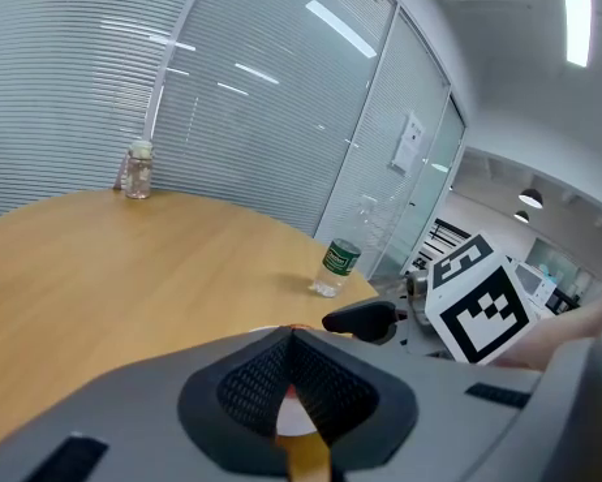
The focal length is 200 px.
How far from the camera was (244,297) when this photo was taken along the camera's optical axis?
327mm

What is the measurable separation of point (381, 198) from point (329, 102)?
95.0cm

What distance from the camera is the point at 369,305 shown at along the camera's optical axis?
21.8 cm

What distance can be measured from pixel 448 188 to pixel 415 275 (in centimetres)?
303.5

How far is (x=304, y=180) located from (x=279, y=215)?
251 mm

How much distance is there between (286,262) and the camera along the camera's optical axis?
0.491m

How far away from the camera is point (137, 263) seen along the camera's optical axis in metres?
0.288

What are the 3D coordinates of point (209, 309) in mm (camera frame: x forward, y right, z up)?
(274, -139, -105)

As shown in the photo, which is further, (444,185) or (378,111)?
(444,185)

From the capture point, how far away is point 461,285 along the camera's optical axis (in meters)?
0.106

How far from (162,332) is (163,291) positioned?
3.15 inches

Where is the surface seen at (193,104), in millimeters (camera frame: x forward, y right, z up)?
(631, -429, 551)

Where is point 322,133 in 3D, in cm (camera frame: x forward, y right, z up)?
(101.8, 12.5, 60.4)

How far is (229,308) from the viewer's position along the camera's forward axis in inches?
11.53

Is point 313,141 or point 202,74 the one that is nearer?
point 202,74

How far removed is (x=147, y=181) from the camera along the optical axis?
515 mm

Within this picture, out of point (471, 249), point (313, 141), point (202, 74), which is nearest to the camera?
point (471, 249)

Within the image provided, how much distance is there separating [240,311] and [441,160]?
8.813 ft

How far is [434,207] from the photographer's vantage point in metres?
2.431

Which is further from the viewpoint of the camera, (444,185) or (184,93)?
(444,185)

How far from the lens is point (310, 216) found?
1.270 m

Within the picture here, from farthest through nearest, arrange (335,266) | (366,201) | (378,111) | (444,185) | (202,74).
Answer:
(444,185) > (378,111) > (202,74) > (335,266) > (366,201)

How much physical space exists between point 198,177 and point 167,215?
373 millimetres
